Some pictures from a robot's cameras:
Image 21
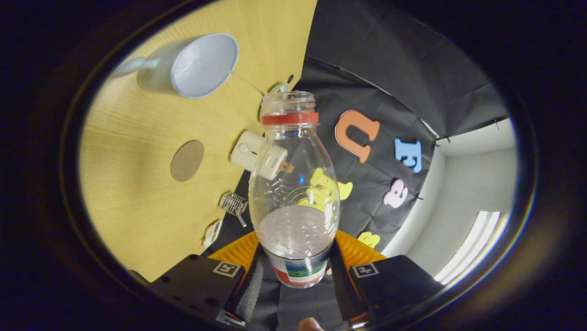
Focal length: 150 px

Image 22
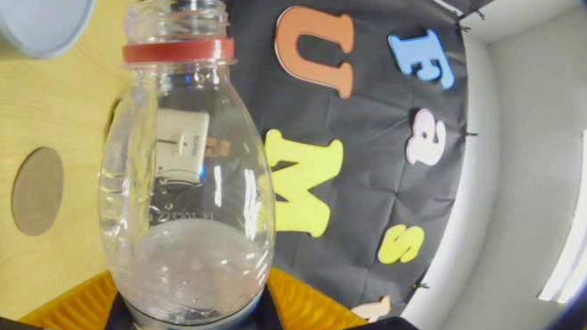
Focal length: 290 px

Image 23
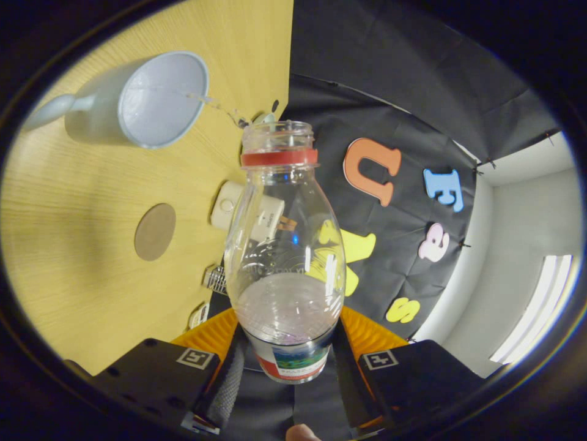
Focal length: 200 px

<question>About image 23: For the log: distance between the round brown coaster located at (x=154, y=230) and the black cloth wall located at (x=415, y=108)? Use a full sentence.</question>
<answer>In the real scene, the round brown coaster located at (x=154, y=230) and the black cloth wall located at (x=415, y=108) are separated by 129.7 cm, point to point.</answer>
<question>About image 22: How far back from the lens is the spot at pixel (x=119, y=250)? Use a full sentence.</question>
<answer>The range from the camera to the spot at pixel (x=119, y=250) is 7.8 cm.</answer>
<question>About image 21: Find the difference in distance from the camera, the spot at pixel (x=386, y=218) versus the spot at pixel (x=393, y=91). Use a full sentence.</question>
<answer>Relative to the spot at pixel (x=393, y=91), the spot at pixel (x=386, y=218) is further back by 24.6 cm.</answer>
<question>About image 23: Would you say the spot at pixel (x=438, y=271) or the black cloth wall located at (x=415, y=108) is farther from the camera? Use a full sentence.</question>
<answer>Of the spot at pixel (x=438, y=271) and the black cloth wall located at (x=415, y=108), the more remote from the camera is the spot at pixel (x=438, y=271).</answer>
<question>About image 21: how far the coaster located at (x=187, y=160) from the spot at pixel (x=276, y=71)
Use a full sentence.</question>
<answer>The real-world distance between the coaster located at (x=187, y=160) and the spot at pixel (x=276, y=71) is approximately 46.4 cm.</answer>
